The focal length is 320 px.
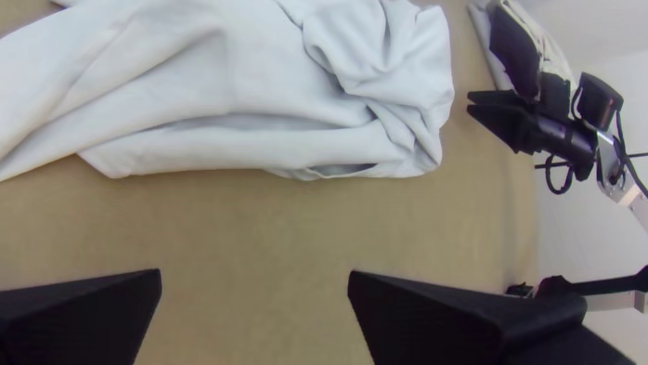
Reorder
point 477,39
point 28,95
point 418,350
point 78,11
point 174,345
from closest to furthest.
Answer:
point 418,350
point 28,95
point 78,11
point 174,345
point 477,39

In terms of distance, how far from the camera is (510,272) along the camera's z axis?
582 millimetres

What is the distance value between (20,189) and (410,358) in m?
0.249

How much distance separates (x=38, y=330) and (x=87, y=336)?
1.7 centimetres

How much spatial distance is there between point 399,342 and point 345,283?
0.777ft

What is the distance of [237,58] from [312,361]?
27.6 cm

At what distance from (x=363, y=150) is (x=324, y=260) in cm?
10.7

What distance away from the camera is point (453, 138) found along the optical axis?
45.6 cm

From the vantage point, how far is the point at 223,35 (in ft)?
0.632

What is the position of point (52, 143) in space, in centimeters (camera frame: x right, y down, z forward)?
(-17.4, -2.9, 15.3)

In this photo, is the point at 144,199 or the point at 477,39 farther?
the point at 477,39

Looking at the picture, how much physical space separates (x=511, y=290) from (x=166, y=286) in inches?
25.41

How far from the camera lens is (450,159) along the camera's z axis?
17.50 inches

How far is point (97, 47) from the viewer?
0.503 ft

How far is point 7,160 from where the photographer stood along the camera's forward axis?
0.140m

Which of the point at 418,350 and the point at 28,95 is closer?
the point at 418,350

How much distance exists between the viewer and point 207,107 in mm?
200

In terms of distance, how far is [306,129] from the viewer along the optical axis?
0.251 meters

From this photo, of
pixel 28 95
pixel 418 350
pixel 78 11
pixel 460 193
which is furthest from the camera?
pixel 460 193

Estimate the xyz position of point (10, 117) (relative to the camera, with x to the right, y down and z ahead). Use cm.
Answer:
(-19.3, -4.6, 12.6)

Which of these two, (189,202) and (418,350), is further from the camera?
(189,202)

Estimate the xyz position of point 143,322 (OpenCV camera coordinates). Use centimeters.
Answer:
(-5.4, 4.4, 8.0)

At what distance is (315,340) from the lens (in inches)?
11.13
